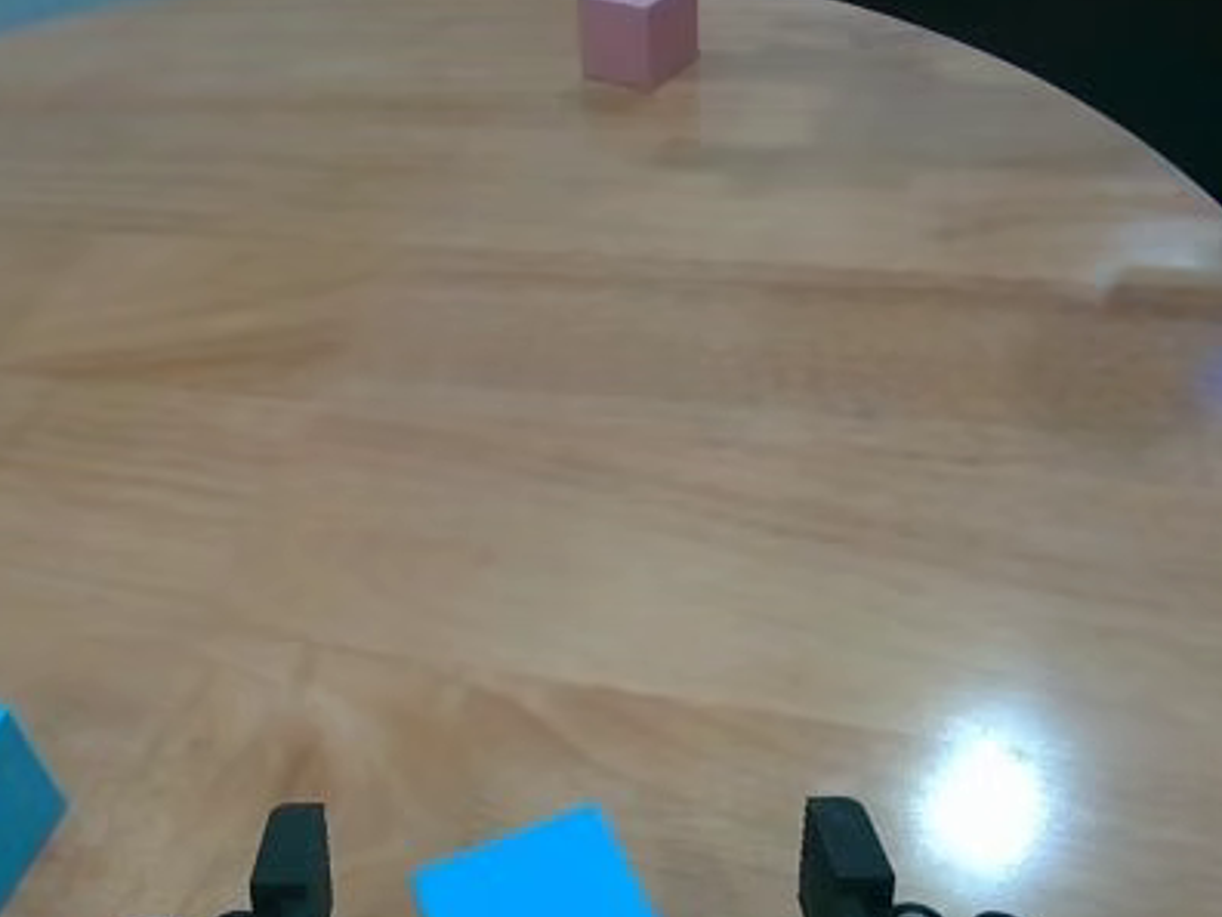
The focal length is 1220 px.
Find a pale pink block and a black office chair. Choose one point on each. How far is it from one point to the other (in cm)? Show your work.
Pale pink block: pixel (637, 26), depth ≈ 40.6 cm
Black office chair: pixel (1118, 32), depth ≈ 111.2 cm
Difference in the image plane ≈ 60.1 cm
Depth difference = 111.2 - 40.6 = 70.6 cm
Total distance = √(difference in the image plane² + depth difference²) = √(60.1² + 70.6²) = 92.7 cm
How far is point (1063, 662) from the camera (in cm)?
22.6
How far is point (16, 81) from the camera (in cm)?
49.8
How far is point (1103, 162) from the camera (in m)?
0.35
